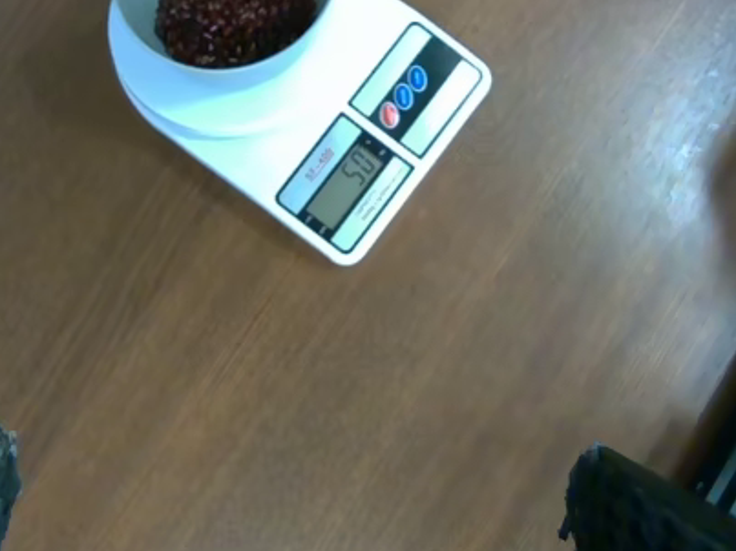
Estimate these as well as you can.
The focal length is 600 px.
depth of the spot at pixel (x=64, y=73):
15in
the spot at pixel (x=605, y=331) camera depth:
15in
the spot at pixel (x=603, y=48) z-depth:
15in
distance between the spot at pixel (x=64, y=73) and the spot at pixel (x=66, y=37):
1in
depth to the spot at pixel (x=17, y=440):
13in
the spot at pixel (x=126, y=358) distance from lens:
14in
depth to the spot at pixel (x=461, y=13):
15in
